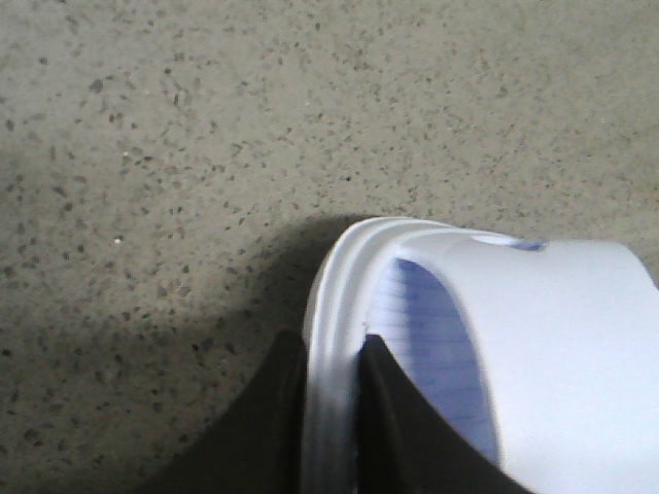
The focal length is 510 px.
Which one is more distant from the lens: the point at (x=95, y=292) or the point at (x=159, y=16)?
The point at (x=159, y=16) is the farther one.

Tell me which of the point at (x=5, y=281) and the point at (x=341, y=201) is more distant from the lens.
The point at (x=341, y=201) is further.

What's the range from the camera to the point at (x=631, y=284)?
Roughly 161 millimetres.

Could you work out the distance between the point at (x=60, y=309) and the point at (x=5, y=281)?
Straight line: 13 millimetres.

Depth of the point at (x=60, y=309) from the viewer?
The depth is 120 millimetres.

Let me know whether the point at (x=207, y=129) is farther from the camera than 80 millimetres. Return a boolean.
True

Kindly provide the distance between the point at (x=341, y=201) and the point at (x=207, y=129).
51 millimetres or so.

